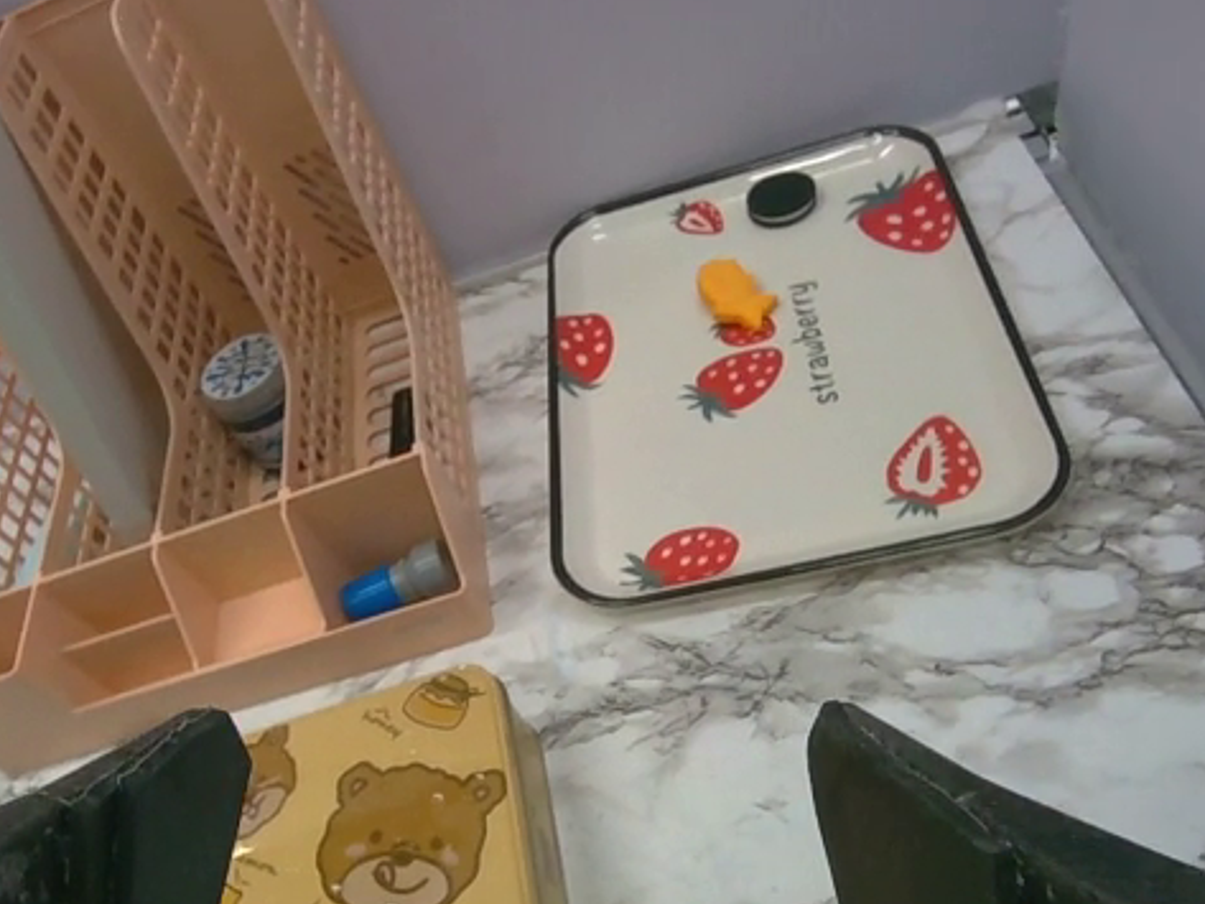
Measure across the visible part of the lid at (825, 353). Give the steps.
Actual size: about 26.9 cm
Edges: (552, 408), (1009, 317)
Size in pixels = sqrt((1009 - 552)^2 + (408 - 317)^2) = 466 px
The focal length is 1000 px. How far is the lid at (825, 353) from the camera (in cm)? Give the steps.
Depth = focal length * actual size / size in pixels = 1000 * 26.9 / 466 = 57.7 cm
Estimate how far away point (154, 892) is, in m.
0.118
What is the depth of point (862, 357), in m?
0.578
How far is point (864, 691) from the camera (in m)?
0.468
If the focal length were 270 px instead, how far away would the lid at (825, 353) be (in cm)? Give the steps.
Depth = focal length * actual size / size in pixels = 270 * 26.9 / 466 = 15.6 cm
